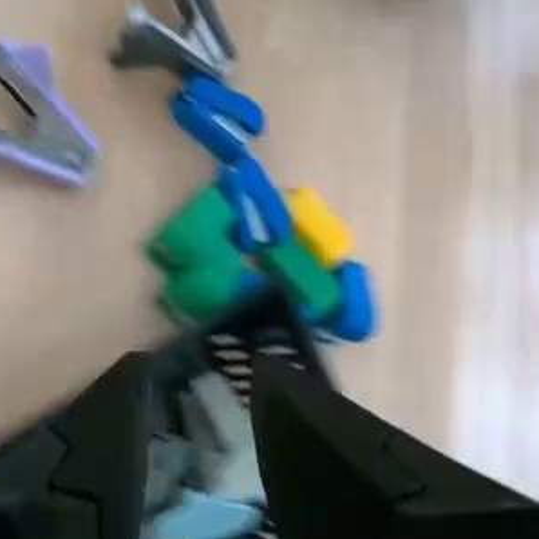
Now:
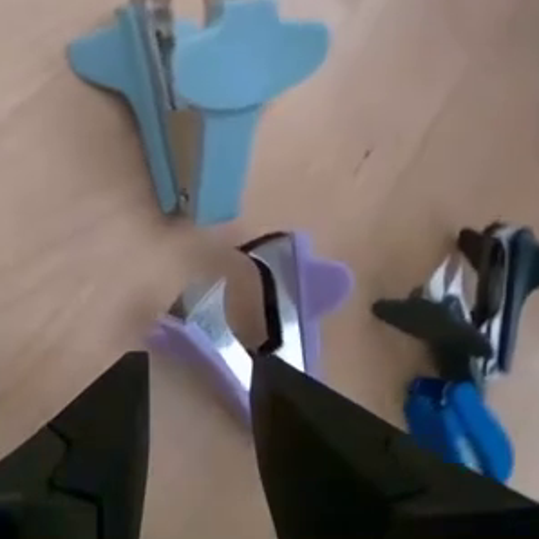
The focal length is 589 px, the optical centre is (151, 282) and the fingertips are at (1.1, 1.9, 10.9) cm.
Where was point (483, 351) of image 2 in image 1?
[201, 51]
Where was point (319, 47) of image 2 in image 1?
out of view
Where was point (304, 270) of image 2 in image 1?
[18, 59]
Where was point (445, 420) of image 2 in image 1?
[196, 108]
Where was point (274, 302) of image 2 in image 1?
[17, 93]
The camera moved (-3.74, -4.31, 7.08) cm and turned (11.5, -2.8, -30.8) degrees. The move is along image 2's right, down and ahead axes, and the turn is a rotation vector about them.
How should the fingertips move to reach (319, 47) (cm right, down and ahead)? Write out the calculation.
In image 1: out of view, so can't triangulate
Depth by eye ~ 11.6 cm
Right of the camera = (x - centre x) * depth / focal length = (319 - 151) * 11.6 / 589 = 3.3 cm
Down from the camera = (y - centre y) * depth / focal length = (47 - 282) * 11.6 / 589 = -4.6 cm
Offset = (right, down, depth) - fingertips = (3.3, -4.6, 11.6) - (1.1, 1.9, 10.9) = (2.2, -6.5, 0.7) cm
Is that point where the fingertips would close? no
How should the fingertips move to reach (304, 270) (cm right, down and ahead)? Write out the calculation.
In image 1: (18, 59)
Lens distortion: small
Without the rotation = (18, 59) rotated by (-11.5, 2.8, 30.8) degrees = (148, 156)
Disparity in x = 148 - 304 = -156 px
Pixels from centre = 148 - 151 = -3 px
Depth = (focal length * move right - pixels from centre * move ahead) / disparity = (589 * (-3.74) - (-3) * 7.08) / (-156) = (-2202.86 - (-21.24)) / (-156) = -2181.62 / (-156) = 14.0 cm
Right of the camera = (x - centre x) * depth / focal length = (304 - 151) * 14.0 / 589 = 3.6 cm
Down from the camera = (y - centre y) * depth / focal length = (270 - 282) * 14.0 / 589 = -0.3 cm
Offset = (right, down, depth) - fingertips = (3.6, -0.3, 14.0) - (1.1, 1.9, 10.9) = (2.5, -2.2, 3.1) cm
Is that point where the fingertips would close? no
